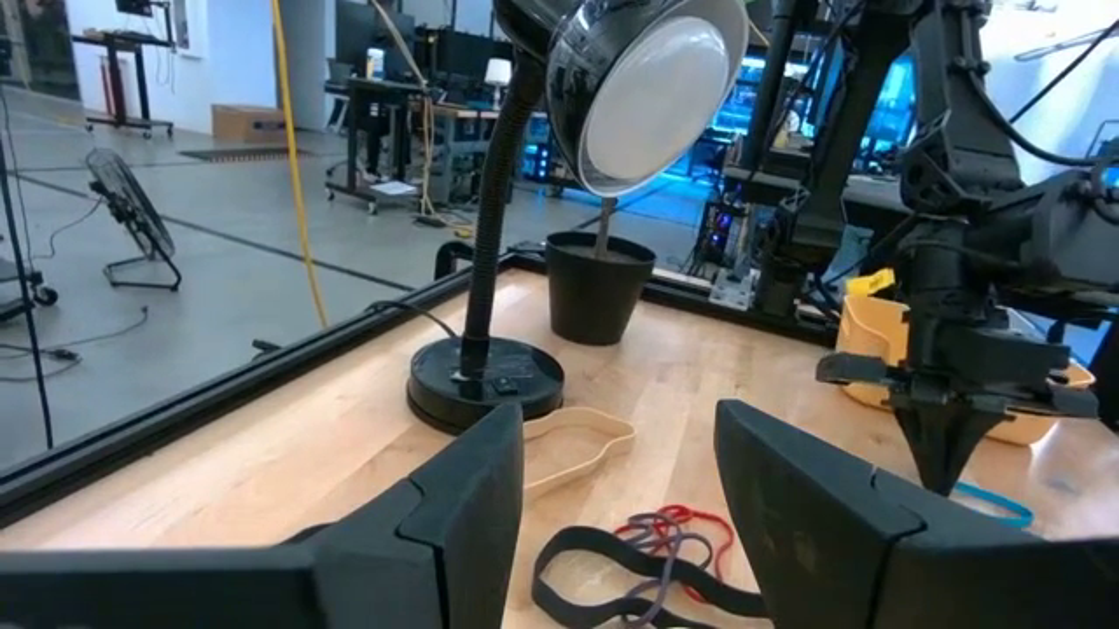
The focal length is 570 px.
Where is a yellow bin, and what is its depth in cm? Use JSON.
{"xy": [883, 339], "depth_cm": 53.6}
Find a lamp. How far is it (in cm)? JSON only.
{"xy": [632, 62], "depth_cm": 28.1}
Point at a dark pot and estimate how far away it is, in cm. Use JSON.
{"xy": [597, 287], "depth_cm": 56.6}
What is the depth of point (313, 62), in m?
5.081
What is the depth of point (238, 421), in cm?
38.7
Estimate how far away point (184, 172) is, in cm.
466.9
